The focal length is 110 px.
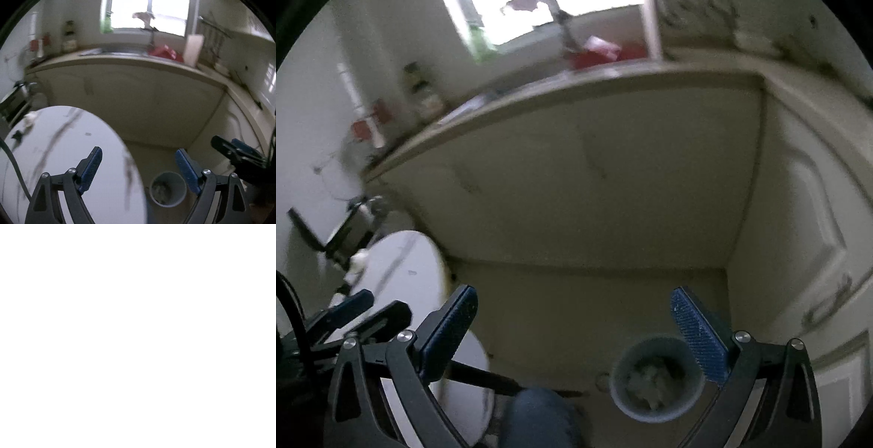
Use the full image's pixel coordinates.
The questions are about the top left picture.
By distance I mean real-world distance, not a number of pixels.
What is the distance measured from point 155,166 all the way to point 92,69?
2.701ft

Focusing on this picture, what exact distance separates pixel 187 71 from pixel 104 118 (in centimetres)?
63.5

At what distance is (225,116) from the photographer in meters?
0.501

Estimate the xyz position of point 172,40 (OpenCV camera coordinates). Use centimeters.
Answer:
(34.2, -75.6, 81.5)

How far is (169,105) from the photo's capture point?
0.671 m

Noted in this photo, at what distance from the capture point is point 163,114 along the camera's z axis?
28.36 inches

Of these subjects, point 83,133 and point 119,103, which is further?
point 119,103

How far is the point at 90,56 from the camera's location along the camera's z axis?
489mm

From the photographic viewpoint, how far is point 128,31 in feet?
2.597

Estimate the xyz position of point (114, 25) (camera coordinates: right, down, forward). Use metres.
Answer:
(-0.222, -0.903, 0.758)

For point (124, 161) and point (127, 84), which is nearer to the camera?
point (124, 161)

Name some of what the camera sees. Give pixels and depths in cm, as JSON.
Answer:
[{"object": "white roll", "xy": [193, 50], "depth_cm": 50.3}, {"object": "round grey bin", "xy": [168, 189], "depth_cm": 67.5}, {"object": "round white marbled table", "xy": [69, 155], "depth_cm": 18.0}]

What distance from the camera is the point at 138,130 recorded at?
0.857 metres

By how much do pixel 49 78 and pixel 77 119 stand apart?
24.81 inches

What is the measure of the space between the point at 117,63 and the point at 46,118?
42.2 centimetres

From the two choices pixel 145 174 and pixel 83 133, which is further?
pixel 145 174

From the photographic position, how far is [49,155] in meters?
0.168

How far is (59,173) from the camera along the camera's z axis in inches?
5.87
